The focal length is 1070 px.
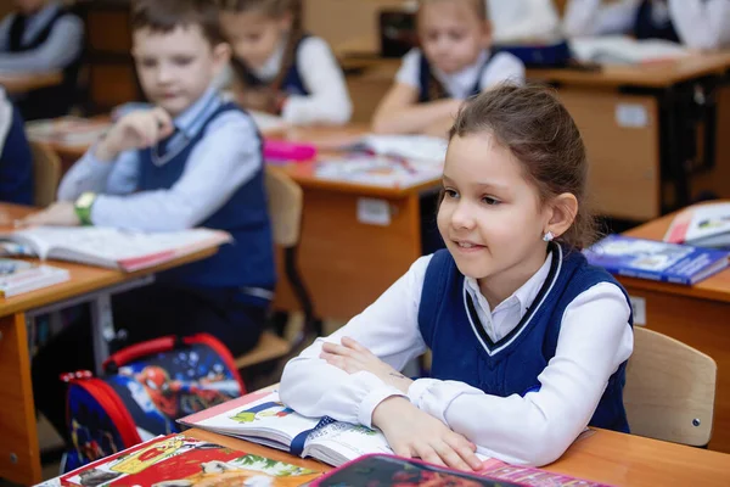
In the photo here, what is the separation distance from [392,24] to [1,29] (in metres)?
2.75

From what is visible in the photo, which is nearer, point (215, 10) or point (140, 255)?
point (140, 255)

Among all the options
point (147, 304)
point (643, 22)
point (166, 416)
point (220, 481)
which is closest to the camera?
point (220, 481)

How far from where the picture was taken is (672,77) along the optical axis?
13.9 feet

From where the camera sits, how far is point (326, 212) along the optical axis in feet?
11.0

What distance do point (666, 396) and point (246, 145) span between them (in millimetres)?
1441

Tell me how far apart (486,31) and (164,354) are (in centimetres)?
204

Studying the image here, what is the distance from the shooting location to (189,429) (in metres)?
1.51

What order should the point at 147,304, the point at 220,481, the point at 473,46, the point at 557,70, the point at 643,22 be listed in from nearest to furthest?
the point at 220,481, the point at 147,304, the point at 473,46, the point at 557,70, the point at 643,22

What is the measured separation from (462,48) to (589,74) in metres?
0.92

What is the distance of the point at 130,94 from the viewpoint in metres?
8.16

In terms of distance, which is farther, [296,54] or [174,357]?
[296,54]

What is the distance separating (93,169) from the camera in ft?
9.74

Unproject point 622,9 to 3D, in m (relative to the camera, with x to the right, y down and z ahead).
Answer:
(1.38, -1.26, 5.75)

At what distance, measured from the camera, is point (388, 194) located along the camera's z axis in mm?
3025

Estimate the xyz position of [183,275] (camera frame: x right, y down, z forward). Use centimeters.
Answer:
(-46, 8, 271)

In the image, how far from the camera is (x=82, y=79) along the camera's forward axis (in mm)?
8344

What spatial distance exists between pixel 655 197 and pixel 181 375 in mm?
2882

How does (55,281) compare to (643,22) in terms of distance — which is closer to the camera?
(55,281)

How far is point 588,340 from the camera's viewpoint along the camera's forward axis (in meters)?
1.46

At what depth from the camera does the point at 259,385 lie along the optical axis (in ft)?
10.3

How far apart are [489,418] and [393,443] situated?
0.13 meters

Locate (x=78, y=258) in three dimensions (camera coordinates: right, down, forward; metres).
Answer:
(-0.64, 0.03, 2.38)
